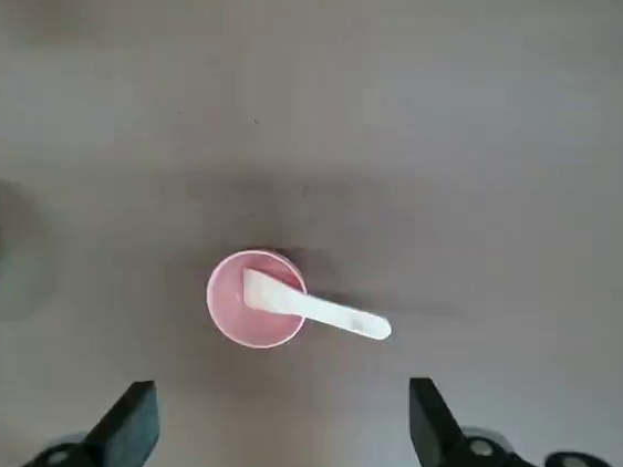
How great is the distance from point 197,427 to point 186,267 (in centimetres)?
24.1

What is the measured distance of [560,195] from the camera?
48.2 cm

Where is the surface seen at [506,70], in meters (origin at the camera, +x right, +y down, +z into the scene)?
(0.211, -0.177, 0.462)

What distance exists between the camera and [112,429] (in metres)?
0.108

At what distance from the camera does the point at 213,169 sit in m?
0.530

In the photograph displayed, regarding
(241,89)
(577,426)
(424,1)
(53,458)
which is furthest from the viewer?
(577,426)

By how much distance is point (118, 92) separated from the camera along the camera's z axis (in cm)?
52.4

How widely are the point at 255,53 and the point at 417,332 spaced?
391 millimetres

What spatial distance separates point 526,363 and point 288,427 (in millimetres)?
324

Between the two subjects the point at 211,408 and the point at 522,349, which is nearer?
the point at 522,349

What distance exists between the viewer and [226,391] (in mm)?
594

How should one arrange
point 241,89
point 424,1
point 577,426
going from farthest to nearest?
point 577,426 → point 241,89 → point 424,1

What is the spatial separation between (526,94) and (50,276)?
0.646 m

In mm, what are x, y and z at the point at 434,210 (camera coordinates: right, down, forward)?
(145, -27, 505)

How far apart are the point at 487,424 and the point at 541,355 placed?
0.115 m

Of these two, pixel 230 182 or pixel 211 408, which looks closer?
pixel 230 182

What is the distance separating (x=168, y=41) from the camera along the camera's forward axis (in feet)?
1.651

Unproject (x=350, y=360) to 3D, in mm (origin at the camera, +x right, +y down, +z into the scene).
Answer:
(51, 166, 561)

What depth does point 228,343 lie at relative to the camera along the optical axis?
1.896 feet

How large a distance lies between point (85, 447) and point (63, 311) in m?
0.583

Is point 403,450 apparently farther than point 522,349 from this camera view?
Yes

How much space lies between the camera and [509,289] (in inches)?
20.20

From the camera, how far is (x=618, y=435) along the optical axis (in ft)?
1.750
